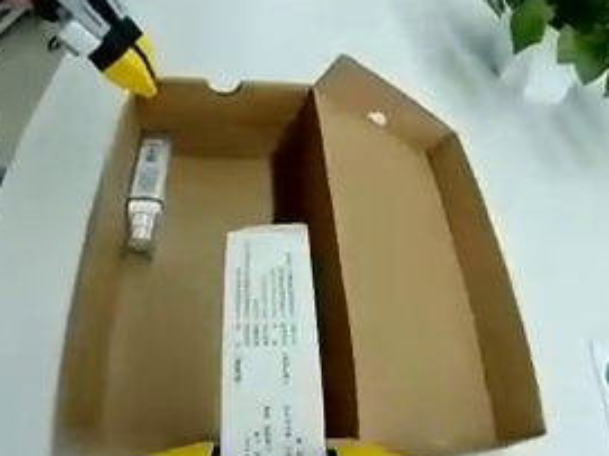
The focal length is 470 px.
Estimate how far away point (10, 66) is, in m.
1.731
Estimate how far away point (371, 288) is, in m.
0.293
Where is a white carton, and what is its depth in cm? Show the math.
Pixel: (270, 389)
Opposite edges: (221, 418), (322, 418)
Apparent span = 322 − 221 = 101 px
Physical span ≈ 2.5 cm
Distance from the camera = focal length × physical span ÷ apparent span = 470 × 2.5 ÷ 101 = 11.6 cm
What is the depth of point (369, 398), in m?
0.241
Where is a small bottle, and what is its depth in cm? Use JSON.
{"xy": [151, 165], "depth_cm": 39.3}
